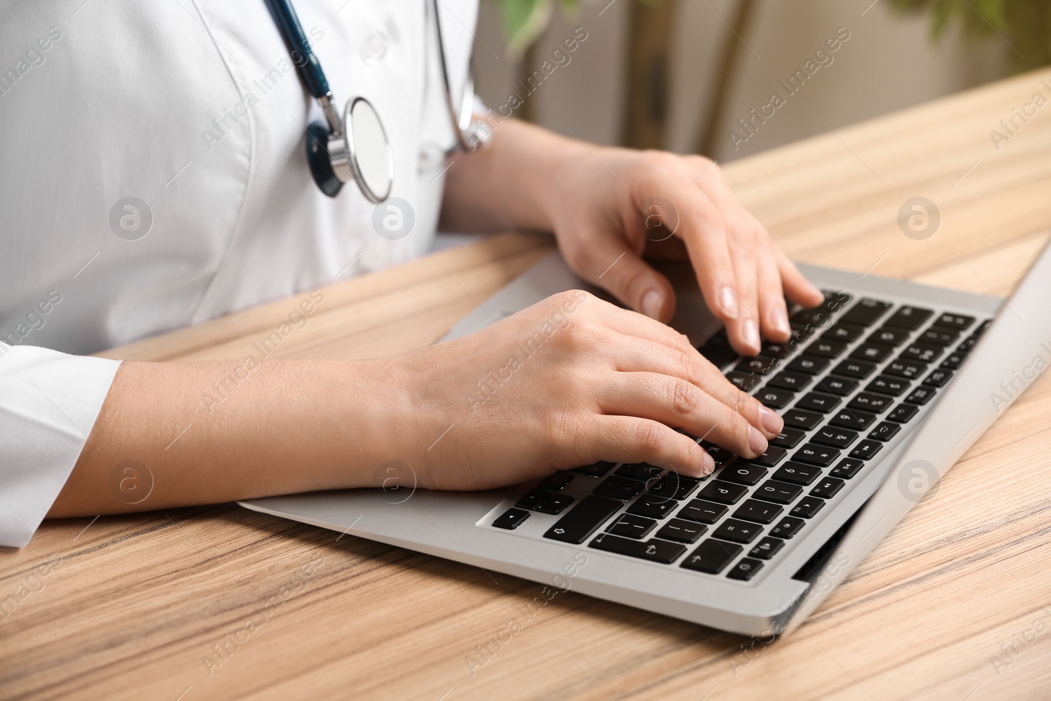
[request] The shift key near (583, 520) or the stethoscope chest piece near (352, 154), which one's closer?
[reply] the shift key
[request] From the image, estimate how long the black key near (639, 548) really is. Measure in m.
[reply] 0.036 m
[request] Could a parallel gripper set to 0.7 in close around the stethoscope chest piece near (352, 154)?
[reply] no
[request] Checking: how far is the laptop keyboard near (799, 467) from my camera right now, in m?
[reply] 0.545 m
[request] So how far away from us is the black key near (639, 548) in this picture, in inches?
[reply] 20.0 in
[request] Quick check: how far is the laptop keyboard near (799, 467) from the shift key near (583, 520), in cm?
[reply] 9.0 cm
